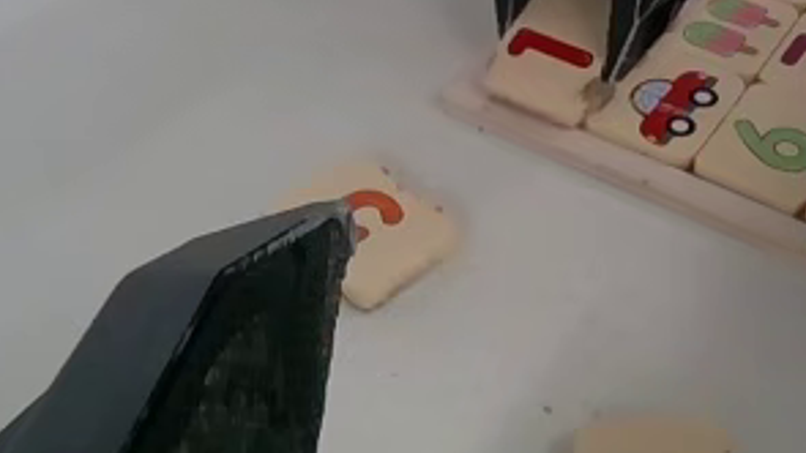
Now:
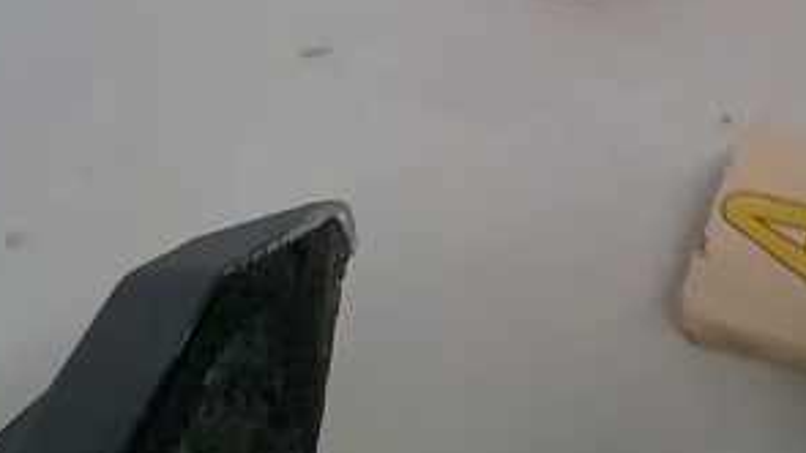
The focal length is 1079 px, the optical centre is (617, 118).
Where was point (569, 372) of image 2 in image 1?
out of view
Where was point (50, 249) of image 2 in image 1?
out of view
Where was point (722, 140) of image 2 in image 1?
[552, 431]
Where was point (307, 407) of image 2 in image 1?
on the gripper
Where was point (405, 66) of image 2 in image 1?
hidden
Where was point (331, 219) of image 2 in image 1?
on the gripper
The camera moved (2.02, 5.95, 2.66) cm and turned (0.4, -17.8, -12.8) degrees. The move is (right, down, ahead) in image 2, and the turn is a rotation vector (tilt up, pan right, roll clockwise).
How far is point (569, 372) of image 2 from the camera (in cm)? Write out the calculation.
Match in image 1: out of view, so can't triangulate
Estimated depth ≈ 13.5 cm
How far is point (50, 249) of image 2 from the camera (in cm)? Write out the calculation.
Match in image 1: out of view, so can't triangulate
Estimated depth ≈ 14.8 cm
